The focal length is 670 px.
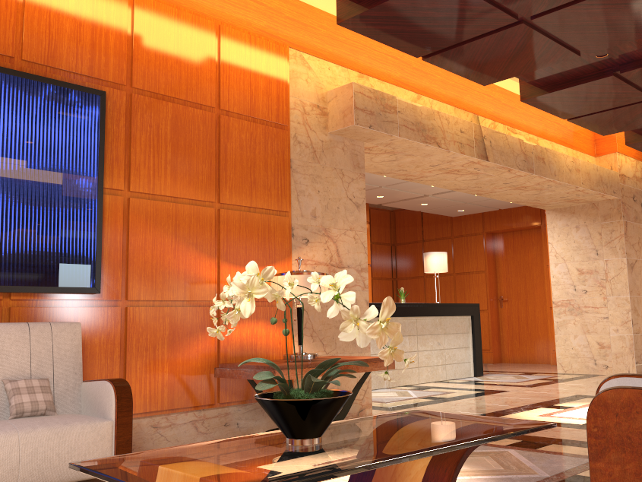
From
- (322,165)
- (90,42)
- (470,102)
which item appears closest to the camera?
(90,42)

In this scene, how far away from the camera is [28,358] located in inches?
161

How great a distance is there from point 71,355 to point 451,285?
36.1ft

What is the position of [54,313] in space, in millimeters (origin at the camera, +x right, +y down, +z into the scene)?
(-1765, 479, 4536)

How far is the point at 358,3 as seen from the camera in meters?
5.25

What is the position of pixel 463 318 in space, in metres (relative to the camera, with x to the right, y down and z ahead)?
(2.23, 1.21, 10.50)

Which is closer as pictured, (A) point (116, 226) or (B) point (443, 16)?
(A) point (116, 226)

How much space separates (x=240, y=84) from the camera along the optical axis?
5.83 meters

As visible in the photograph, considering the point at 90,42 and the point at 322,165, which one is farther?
the point at 322,165

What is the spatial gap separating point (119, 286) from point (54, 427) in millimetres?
1314

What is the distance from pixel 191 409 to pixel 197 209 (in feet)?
5.07

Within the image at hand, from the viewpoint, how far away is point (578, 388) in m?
8.39

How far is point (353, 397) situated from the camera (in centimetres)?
540

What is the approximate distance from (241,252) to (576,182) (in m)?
5.84

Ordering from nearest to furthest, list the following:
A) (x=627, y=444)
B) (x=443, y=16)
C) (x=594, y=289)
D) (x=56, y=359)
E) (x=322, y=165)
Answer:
1. (x=627, y=444)
2. (x=56, y=359)
3. (x=443, y=16)
4. (x=322, y=165)
5. (x=594, y=289)

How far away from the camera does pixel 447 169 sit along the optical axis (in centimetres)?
827

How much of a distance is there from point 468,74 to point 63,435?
4.84m

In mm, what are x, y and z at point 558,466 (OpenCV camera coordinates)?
(1427, 1355, 4043)

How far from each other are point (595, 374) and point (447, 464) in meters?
9.05

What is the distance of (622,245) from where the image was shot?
10477mm

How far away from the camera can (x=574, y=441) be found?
484 centimetres

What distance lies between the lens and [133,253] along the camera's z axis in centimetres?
497

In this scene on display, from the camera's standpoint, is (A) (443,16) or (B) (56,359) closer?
(B) (56,359)
